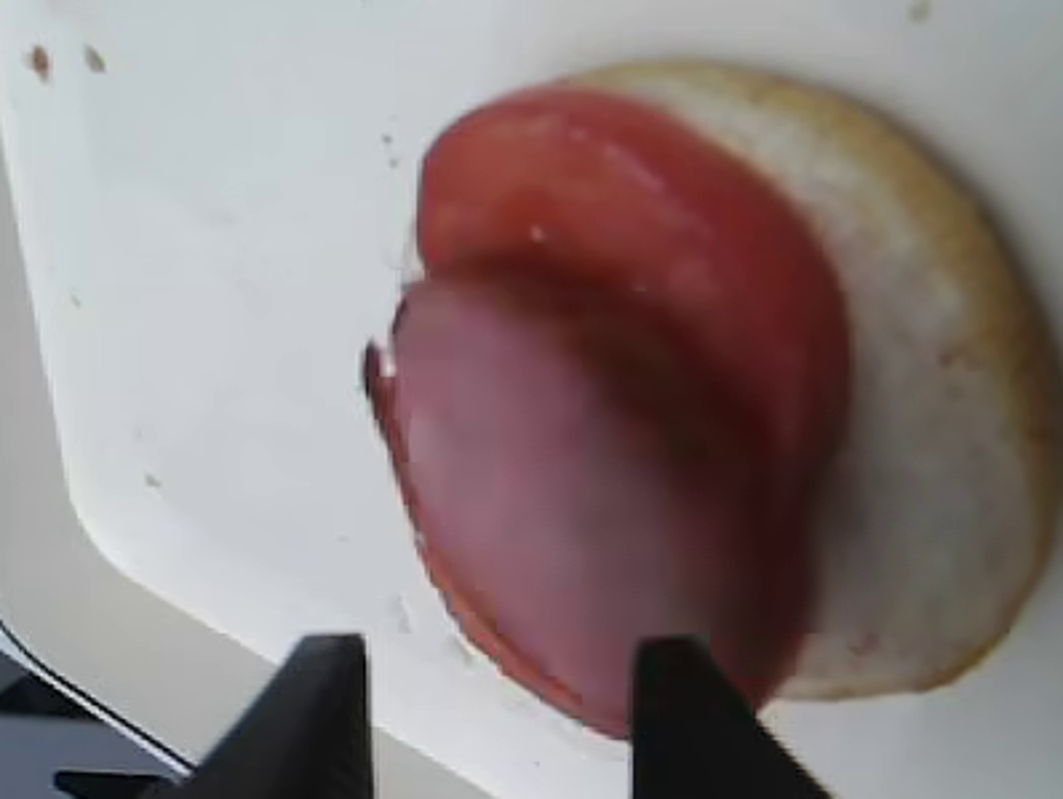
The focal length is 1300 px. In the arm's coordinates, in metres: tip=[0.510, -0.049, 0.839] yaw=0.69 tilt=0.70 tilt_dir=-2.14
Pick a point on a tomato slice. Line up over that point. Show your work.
Tomato slice: at (583, 180)
Where the gripper would land: (654, 506)
Error right in the image ≈ -0.017 m
Error up in the image ≈ 0.031 m
Image right, in the arm's axes = (cos(yaw), sin(yaw)) = (cos(0.69), sin(0.69)) = (0.771, 0.637)
Image up, in the arm's axes = (-sin(yaw), cos(yaw)) = (-0.637, 0.771)
Move = error right · image right + error up · image up = -0.017 · (0.771, 0.637) + 0.031 · (-0.637, 0.771) = (-0.033, 0.013) m
New position = tip + move = (0.510, -0.049) + (-0.033, 0.013) = (0.477, -0.036) m
Length of the move = √((-0.033)² + 0.013²) = 0.035 m
Lined up to begin with (within 0.02 m)? 0.035 ≥ 0.02, so no
